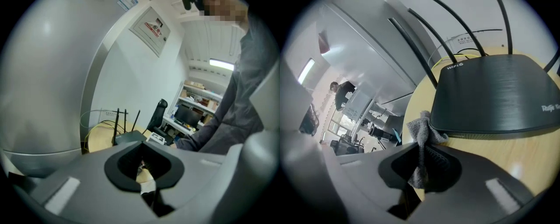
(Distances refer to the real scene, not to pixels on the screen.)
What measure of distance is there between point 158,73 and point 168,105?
1096mm

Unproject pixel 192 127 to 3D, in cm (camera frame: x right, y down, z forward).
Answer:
(125.7, 39.7, 134.9)

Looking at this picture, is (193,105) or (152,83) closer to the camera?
(152,83)

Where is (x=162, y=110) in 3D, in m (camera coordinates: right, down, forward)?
(0.461, -0.027, 1.355)

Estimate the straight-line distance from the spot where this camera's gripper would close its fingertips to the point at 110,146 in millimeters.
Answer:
327

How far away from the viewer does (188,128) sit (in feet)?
4.575

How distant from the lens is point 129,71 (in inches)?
22.07

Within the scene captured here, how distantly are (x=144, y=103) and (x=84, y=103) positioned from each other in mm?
663

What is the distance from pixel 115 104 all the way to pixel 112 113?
0.099 metres

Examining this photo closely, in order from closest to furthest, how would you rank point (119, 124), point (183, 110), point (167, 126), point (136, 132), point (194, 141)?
point (194, 141)
point (136, 132)
point (119, 124)
point (183, 110)
point (167, 126)

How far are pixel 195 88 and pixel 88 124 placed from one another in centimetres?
219.1

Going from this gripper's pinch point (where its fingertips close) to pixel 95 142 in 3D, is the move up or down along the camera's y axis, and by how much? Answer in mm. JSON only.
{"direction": "down", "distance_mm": 124}

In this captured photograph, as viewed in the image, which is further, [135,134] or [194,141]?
[135,134]

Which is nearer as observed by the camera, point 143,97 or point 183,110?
point 143,97

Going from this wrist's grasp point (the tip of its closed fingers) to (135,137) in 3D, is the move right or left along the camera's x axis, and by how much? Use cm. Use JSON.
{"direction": "left", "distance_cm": 4.9}

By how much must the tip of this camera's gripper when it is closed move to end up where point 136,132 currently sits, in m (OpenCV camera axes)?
(-0.043, 0.116, 0.405)

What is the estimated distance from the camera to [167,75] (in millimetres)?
881

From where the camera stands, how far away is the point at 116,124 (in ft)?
0.982

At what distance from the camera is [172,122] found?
1453 mm

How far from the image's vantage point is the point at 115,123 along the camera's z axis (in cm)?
29.8

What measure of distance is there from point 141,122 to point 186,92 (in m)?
1.571

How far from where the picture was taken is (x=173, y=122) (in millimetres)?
1477

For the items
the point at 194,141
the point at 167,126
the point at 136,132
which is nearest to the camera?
the point at 194,141

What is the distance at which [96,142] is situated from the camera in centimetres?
31.6

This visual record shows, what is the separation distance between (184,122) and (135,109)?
1367mm

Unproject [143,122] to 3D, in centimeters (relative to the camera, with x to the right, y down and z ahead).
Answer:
(4.7, 17.9, 102.1)

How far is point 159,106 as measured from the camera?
1258mm
